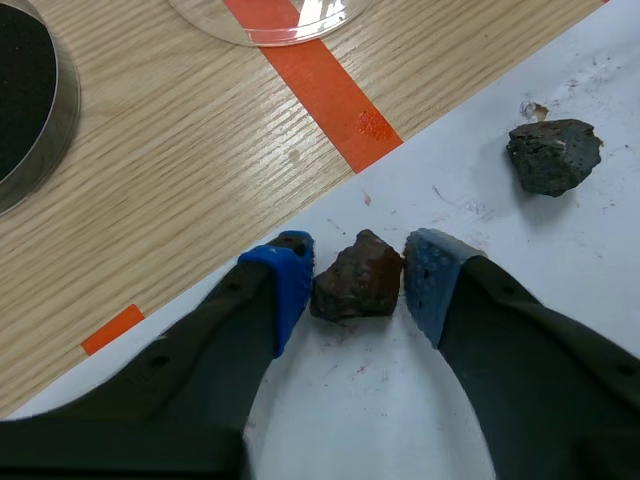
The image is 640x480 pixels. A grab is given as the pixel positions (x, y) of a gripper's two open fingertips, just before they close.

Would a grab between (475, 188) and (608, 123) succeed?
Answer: Yes

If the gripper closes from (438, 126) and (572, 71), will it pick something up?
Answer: No

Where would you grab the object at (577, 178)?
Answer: [[524, 230], [572, 104]]

